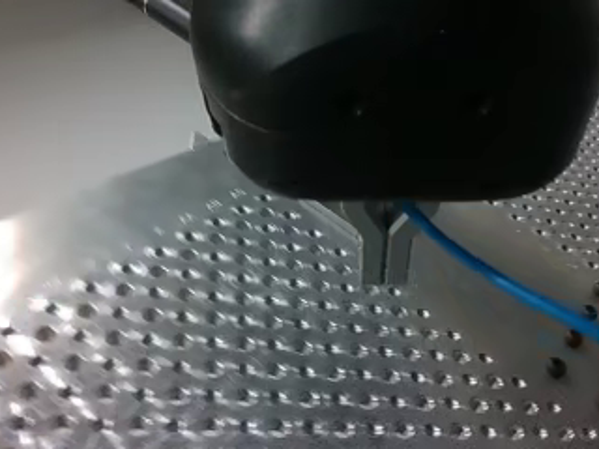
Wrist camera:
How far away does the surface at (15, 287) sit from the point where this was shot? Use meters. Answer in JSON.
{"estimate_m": 0.269}

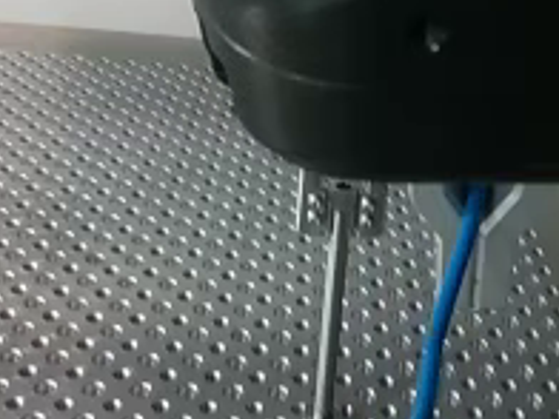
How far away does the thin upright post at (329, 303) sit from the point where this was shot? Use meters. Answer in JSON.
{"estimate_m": 0.339}

